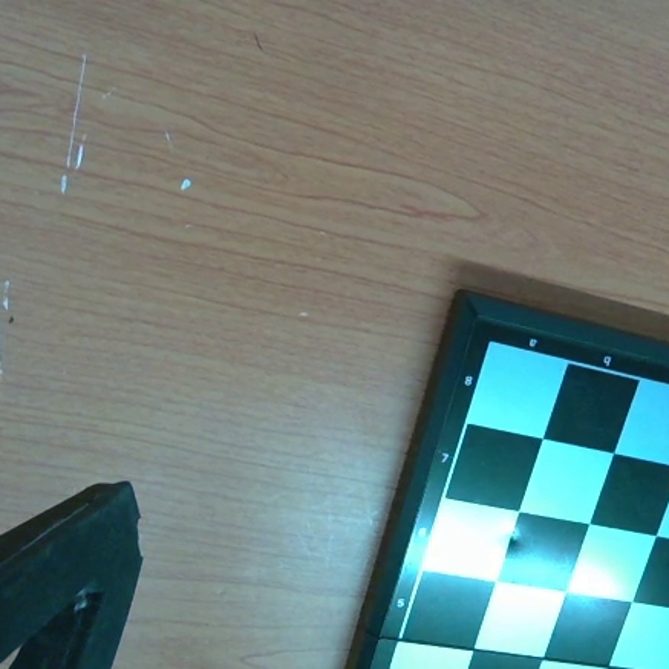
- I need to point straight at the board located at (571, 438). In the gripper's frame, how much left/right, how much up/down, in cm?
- right by 6.2 centimeters, down by 7.5 centimeters
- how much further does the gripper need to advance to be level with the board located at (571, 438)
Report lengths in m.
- about 0.119 meters
